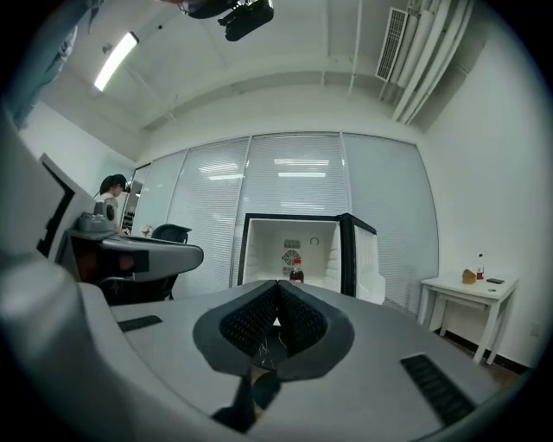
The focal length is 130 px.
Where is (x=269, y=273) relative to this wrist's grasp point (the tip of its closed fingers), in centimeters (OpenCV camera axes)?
(-4.8, 24.9, 56.5)

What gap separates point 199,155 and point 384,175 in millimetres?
2297

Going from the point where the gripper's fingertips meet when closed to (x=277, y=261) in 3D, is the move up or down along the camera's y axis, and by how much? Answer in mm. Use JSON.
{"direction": "down", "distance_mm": 185}

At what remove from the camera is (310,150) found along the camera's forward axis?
1.289m

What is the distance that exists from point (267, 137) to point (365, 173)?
3.839ft

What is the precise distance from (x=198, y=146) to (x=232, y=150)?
65.6 centimetres

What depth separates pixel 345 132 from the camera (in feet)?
4.115

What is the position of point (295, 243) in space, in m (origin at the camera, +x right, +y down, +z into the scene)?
(0.092, 0.146, 0.707)

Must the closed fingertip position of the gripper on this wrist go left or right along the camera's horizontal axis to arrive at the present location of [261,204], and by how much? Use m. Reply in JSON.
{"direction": "left", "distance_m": 0.166}

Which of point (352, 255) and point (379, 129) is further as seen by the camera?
point (379, 129)

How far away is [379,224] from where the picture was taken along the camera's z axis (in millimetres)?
1022

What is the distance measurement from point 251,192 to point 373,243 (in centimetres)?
112.8

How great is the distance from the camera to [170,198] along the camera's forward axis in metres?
1.485

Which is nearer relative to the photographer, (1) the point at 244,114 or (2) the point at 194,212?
(2) the point at 194,212

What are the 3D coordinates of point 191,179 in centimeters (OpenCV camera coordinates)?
(-115.4, -50.5, 149.0)

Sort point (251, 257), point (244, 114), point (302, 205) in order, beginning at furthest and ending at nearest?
point (244, 114), point (302, 205), point (251, 257)

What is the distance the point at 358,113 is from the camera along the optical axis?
4.192 ft

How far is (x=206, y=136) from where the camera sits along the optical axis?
161.2cm

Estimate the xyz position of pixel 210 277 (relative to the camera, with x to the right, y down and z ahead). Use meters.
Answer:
(-0.700, 0.613, 1.169)

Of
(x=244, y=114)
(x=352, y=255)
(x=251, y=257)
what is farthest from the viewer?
(x=244, y=114)

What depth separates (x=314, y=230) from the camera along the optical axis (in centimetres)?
64.6

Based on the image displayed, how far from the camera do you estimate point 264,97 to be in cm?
159.4

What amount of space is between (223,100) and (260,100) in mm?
796

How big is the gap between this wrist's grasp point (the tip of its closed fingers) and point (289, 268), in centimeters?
60.9

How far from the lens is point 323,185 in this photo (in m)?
1.189

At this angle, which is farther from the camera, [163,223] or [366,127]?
[163,223]

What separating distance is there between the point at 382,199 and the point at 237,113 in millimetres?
2213
